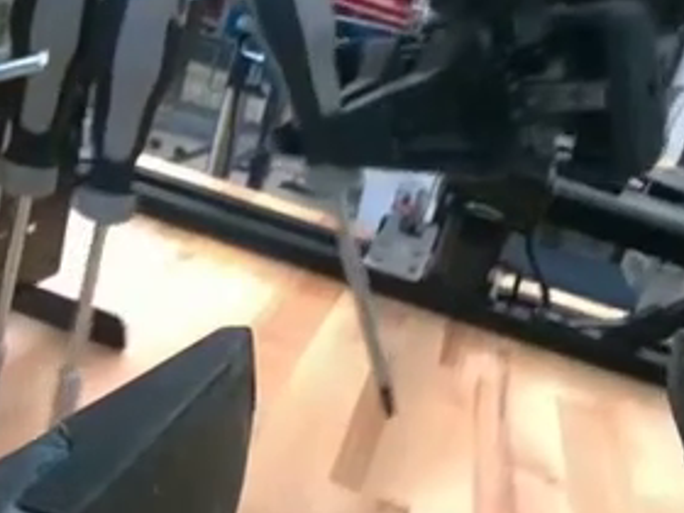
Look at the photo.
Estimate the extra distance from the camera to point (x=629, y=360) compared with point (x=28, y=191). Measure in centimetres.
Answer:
33.2 cm
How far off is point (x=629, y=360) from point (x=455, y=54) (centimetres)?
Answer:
43.5 cm
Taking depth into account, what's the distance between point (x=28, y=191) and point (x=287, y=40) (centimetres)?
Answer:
12.2 cm
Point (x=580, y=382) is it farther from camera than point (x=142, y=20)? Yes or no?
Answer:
yes
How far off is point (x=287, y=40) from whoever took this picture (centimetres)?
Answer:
27.7 cm
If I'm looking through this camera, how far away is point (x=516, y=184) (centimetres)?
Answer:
61.4 cm
